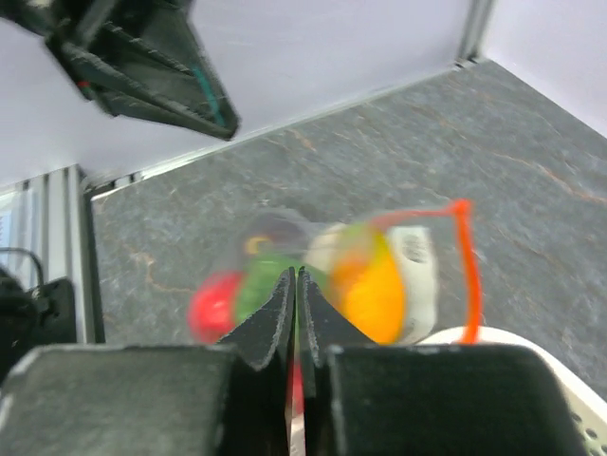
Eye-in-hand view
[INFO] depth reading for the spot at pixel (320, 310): 10.1 cm
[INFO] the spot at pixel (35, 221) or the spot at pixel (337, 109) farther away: the spot at pixel (337, 109)
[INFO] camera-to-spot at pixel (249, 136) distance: 58.5 cm
